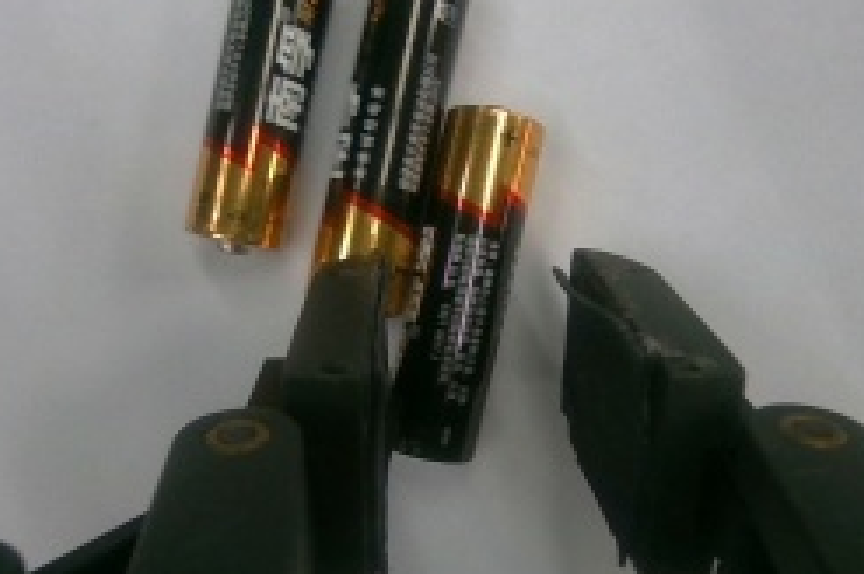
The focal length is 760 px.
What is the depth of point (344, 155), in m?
0.108
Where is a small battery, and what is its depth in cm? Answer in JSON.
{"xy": [487, 155], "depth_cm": 10.7}
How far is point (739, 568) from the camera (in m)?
0.073
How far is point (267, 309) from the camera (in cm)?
12.0
